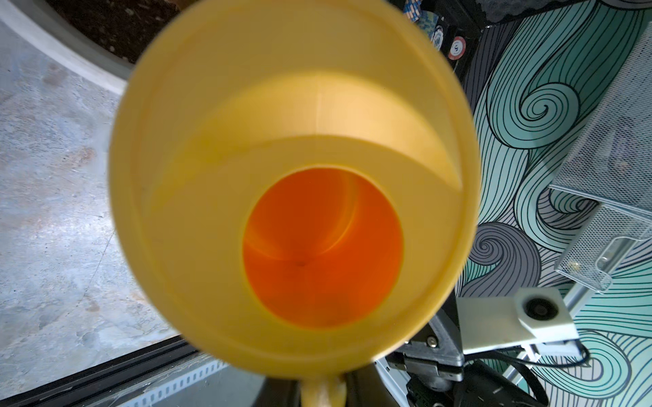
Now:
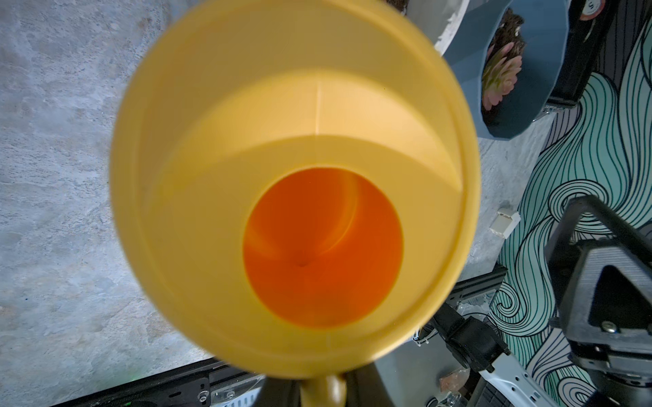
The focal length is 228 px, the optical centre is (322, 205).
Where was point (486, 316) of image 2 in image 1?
hidden
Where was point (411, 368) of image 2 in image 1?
hidden
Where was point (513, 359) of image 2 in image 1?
hidden
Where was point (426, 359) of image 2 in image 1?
hidden
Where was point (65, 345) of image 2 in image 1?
out of view
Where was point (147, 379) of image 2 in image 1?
out of view
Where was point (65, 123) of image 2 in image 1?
out of view
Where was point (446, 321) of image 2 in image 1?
hidden
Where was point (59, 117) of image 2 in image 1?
out of view
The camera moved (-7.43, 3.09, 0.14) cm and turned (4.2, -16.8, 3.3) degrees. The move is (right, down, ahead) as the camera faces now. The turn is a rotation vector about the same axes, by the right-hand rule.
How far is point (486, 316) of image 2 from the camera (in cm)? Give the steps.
Match in image 1: hidden, so can't triangulate
Estimated depth ≈ 75.0 cm
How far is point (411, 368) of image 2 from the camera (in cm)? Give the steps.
Match in image 1: hidden, so can't triangulate
Estimated depth ≈ 64.0 cm
